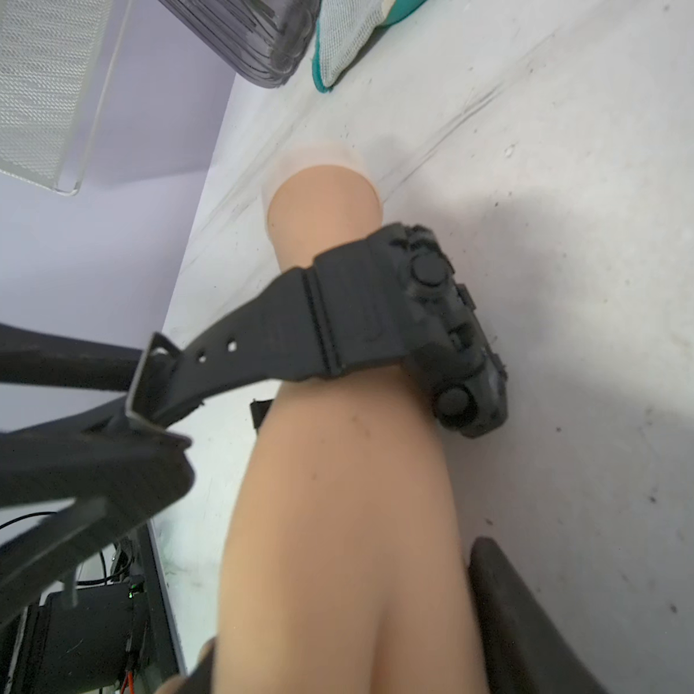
Prompt: How far ahead along the tool axis is the black rubber-strapped watch seen at [369, 309] from the TCP? Measure in metres. Just the number.
Response: 0.012

Prompt: Looking at the image, how far left or right of the fingertips is the black rubber-strapped watch seen at [369, 309]? Measure in metres. Just the number. Use signs: + is right.
Response: -0.004

Prompt: Please tell me how far I should go up or down in the gripper's frame to center on the black rubber-strapped watch seen at [369, 309]. Measure in metres. Just the number. Use signs: + is up.
Response: 0.057

